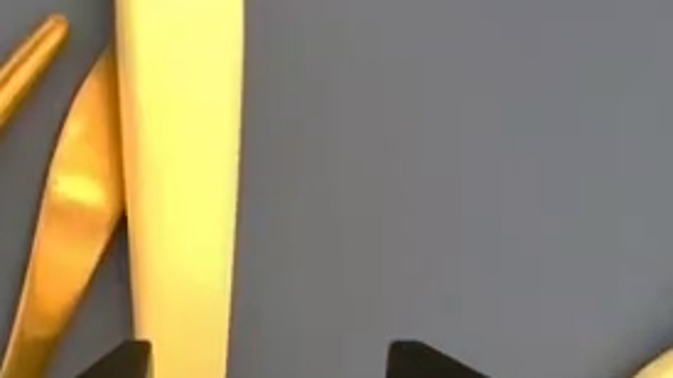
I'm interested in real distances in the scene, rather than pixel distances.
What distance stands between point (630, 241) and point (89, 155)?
0.385 feet

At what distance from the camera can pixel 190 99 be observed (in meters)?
0.113

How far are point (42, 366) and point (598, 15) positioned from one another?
0.131m

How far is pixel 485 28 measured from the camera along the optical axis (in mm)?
160

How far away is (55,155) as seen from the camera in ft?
0.371

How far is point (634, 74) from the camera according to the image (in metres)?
0.181

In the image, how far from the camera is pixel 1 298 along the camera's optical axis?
10.9 centimetres

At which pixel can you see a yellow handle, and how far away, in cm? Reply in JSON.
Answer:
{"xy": [175, 104], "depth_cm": 11.2}

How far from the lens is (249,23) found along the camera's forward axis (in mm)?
133

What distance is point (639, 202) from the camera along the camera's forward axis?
0.594ft

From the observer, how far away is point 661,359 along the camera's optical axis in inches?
7.09

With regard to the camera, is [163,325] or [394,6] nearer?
[163,325]

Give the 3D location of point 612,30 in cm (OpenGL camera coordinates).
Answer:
(5.5, 3.2, -17.8)

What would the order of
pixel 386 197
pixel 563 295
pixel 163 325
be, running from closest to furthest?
pixel 163 325
pixel 386 197
pixel 563 295

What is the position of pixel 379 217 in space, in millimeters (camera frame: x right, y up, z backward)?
(7, -5, -145)

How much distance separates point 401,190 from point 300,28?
0.034 meters

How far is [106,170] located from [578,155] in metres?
0.099
